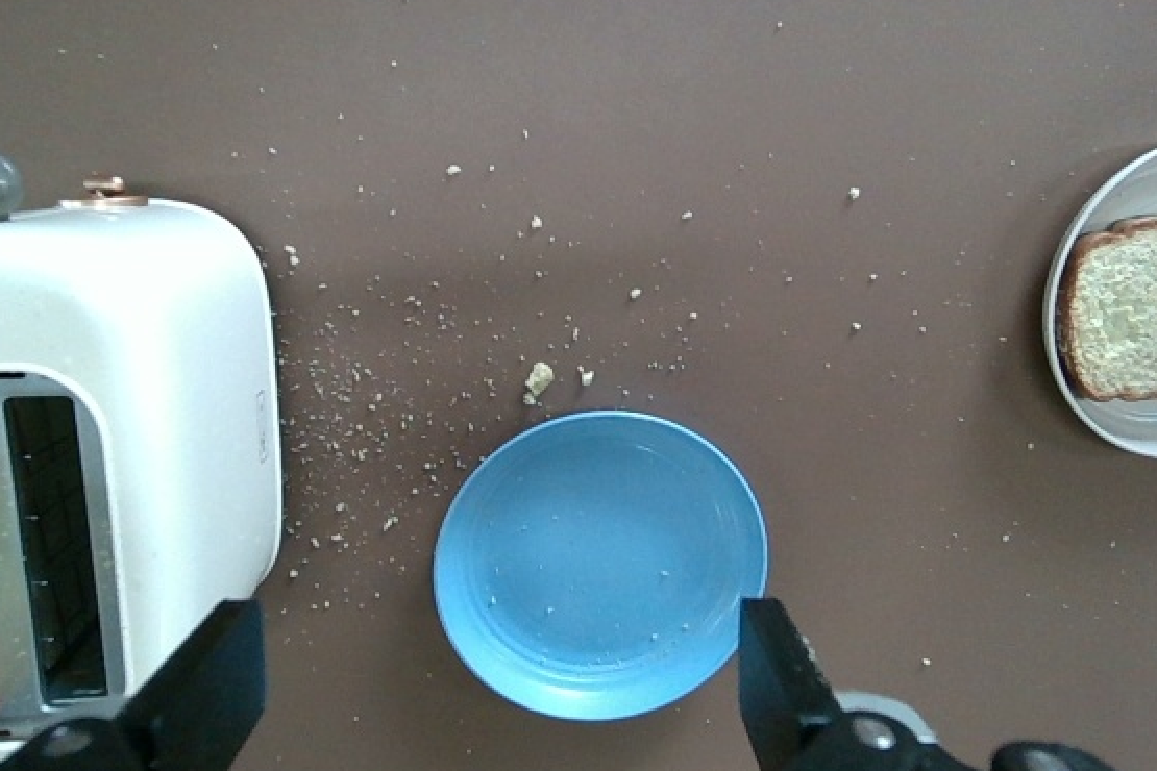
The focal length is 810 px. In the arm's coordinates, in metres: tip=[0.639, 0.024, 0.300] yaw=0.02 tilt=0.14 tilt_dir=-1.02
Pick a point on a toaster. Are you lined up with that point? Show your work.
Toaster: at (92, 338)
Where the gripper would land: (498, 310)
Gap right in the picture ≈ -0.145 m
Gap up in the picture ≈ 0.029 m (measured parallel to the ground, though from here the point appears below the landing spot)
Picture right, in the arm's axes = (cos(yaw), sin(yaw)) = (cos(0.02), sin(0.02)) = (1.000, 0.020)
Picture up, in the arm's axes = (-sin(yaw), cos(yaw)) = (-0.020, 1.000)
Move = gap right · picture right + gap up · picture up = -0.145 · (1.000, 0.020) + 0.029 · (-0.020, 1.000) = (-0.146, 0.026) m
New position = tip + move = (0.639, 0.024) + (-0.146, 0.026) = (0.493, 0.050) m
Distance to move = √((-0.146)² + 0.026²) = 0.148 m
Lined up (within 0.02 m)? 0.148 ≥ 0.02, so no
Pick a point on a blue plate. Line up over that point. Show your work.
Blue plate: at (601, 551)
Where the gripper would land: (498, 310)
Gap right in the picture ≈ 0.057 m
Gap up in the picture ≈ -0.150 m
Picture right, in the arm's axes = (cos(yaw), sin(yaw)) = (cos(0.02), sin(0.02)) = (1.000, 0.020)
Picture up, in the arm's axes = (-sin(yaw), cos(yaw)) = (-0.020, 1.000)
Move = gap right · picture right + gap up · picture up = 0.057 · (1.000, 0.020) + (-0.150) · (-0.020, 1.000) = (0.060, -0.149) m
New position = tip + move = (0.639, 0.024) + (0.060, -0.149) = (0.699, -0.125) m
Distance to move = √(0.060² + (-0.149)²) = 0.161 m
Lined up already (within 0.02 m)? 0.161 ≥ 0.02, so no
